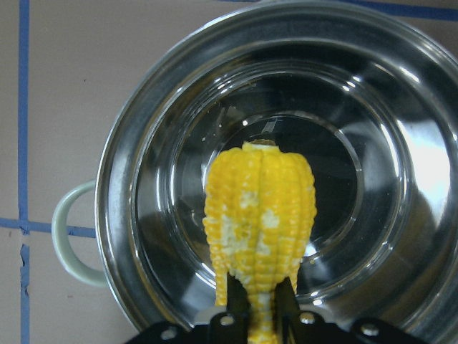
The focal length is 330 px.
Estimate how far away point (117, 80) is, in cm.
31.9
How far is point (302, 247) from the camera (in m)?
0.142
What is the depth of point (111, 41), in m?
0.314
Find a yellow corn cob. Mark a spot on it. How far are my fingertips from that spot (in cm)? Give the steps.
Where the fingertips would meet: pixel (256, 292), depth ≈ 16.0 cm
Yellow corn cob: pixel (260, 190), depth ≈ 13.4 cm
Forward = object depth − fingertip depth = 13.4 − 16.0 = -2.6 cm
Right of the fingertips ≈ -0.1 cm
Down from the fingertips ≈ -5.1 cm
Distance = √(forward² + right² + down²) = √((-2.6)² + (-0.1)² + (-5.1)²) = 5.7 cm
